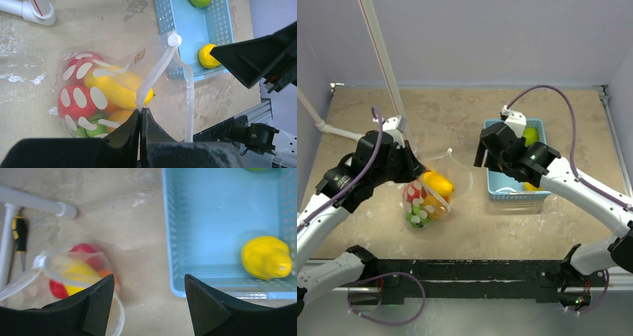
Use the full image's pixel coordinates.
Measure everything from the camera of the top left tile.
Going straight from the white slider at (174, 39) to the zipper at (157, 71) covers five centimetres.
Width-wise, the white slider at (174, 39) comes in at two centimetres.
